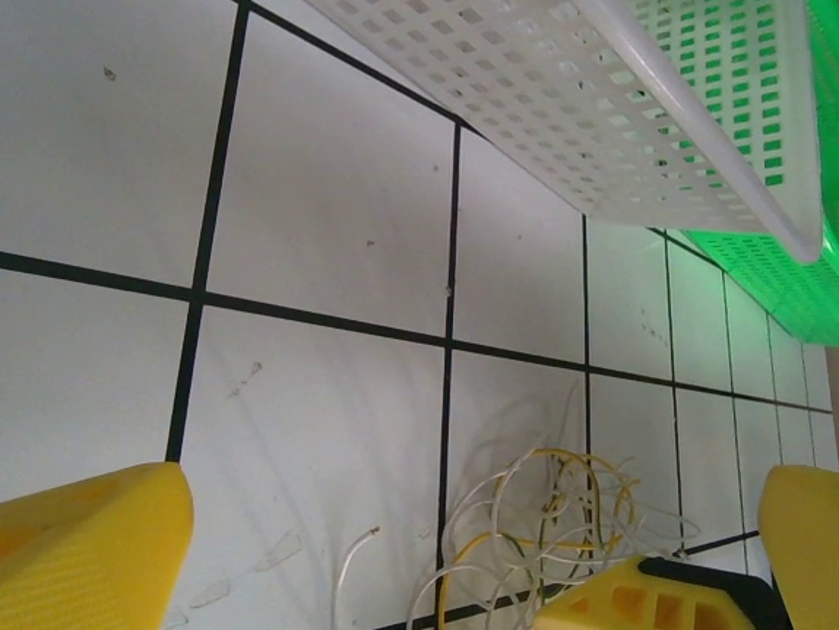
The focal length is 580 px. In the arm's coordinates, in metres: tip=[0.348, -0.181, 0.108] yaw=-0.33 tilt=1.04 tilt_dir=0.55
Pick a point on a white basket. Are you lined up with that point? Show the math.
White basket: at (585, 75)
Going straight down, the gripper lands at: (209, 469)
Offset right in the picture ≈ 0.069 m
Offset up in the picture ≈ 0.121 m
Picture right, in the arm's axes = (cos(yaw), sin(yaw)) = (cos(-0.33), sin(-0.33)) = (0.946, -0.324)
Picture up, in the arm's axes = (-sin(yaw), cos(yaw)) = (0.324, 0.946)
Move = offset right × picture right + offset up × picture up = 0.069 × (0.946, -0.324) + 0.121 × (0.324, 0.946) = (0.104, 0.092) m
Goal = tip + move = (0.348, -0.181) + (0.104, 0.092) = (0.452, -0.089) m
Distance to move = √(0.104² + 0.092²) = 0.139 m
Lined up (within 0.02 m)? 0.139 ≥ 0.02, so no
